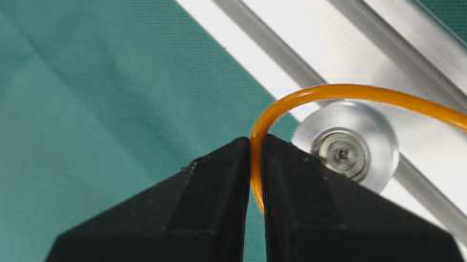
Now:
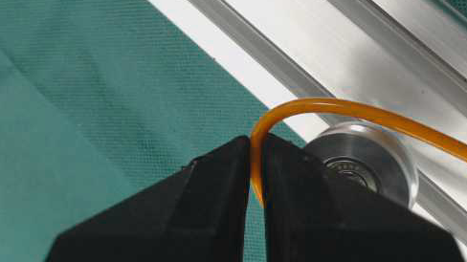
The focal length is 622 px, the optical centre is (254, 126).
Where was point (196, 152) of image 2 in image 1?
[199, 137]
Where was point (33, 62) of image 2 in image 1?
[53, 48]
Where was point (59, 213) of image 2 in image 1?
[65, 189]
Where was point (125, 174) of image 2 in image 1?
[131, 154]
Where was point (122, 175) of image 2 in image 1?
[129, 155]
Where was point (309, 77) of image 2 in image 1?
[308, 68]
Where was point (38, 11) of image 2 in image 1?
[62, 2]
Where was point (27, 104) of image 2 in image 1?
[43, 86]
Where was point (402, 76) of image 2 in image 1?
[389, 69]
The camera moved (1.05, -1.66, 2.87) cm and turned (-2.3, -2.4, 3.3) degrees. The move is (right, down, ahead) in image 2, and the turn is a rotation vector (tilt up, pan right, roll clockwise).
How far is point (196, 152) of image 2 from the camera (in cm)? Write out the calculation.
In image 1: (199, 137)
Lens distortion: small
Corrected for the turn = (199, 137) rotated by (2.3, 2.4, -3.3) degrees = (225, 114)
Disparity in y = 114 - 152 = -38 px
Pixels from centre = 114 - 126 = -12 px
Depth = (focal length · move down - pixels from centre · move ahead) / disparity = (622 · (-1.66) - (-12) · 2.87) / (-38) = (-1032.52 - (-34.44)) / (-38) = -998.08 / (-38) = 26.3 cm
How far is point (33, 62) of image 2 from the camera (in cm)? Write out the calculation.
In image 1: (53, 48)
Lens distortion: small
Corrected for the turn = (53, 48) rotated by (2.3, 2.4, -3.3) degrees = (76, 35)
Disparity in x = 76 - 33 = 43 px
Pixels from centre = 76 - 254 = -178 px
Depth = (focal length · move right - pixels from centre · move ahead) / disparity = (622 · 1.05 - (-178) · 2.87) / 43 = (653.1 - (-510.86)) / 43 = 1163.96 / 43 = 27.1 cm
